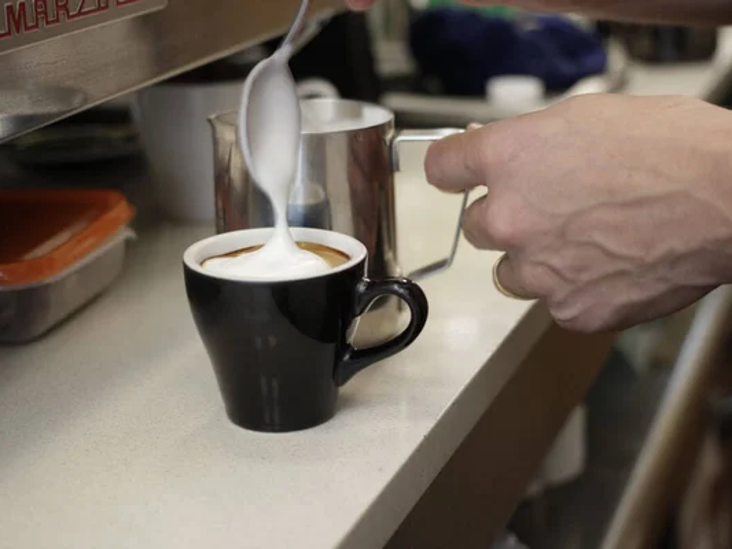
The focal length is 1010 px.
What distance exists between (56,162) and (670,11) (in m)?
0.53

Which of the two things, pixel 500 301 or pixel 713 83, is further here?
pixel 713 83

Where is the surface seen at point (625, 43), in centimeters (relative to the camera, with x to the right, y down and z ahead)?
(43, -38, 167)

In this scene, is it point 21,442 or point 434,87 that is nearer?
point 21,442

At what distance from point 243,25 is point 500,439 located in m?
0.32

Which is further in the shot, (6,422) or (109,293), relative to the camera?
(109,293)

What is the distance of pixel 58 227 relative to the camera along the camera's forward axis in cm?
64

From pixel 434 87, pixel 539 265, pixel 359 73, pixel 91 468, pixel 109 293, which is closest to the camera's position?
pixel 91 468

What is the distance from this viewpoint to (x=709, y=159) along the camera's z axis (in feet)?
1.63

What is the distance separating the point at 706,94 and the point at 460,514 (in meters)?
0.96

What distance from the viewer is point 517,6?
717 millimetres

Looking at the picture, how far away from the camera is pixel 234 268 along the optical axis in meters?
0.48

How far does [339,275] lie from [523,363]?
0.21m

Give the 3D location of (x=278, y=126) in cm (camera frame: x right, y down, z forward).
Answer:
(-4, -8, 52)

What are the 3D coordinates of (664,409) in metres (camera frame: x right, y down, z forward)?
(0.33, 0.15, 1.12)

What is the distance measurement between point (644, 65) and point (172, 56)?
1181 mm

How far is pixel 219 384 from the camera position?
1.64ft

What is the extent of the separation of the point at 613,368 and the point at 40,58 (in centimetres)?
87

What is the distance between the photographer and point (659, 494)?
108cm

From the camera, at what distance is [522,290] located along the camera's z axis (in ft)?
1.87

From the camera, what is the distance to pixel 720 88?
146cm

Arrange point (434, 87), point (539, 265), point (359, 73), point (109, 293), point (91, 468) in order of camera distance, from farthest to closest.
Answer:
point (434, 87) → point (359, 73) → point (109, 293) → point (539, 265) → point (91, 468)

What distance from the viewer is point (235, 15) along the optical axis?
668 millimetres
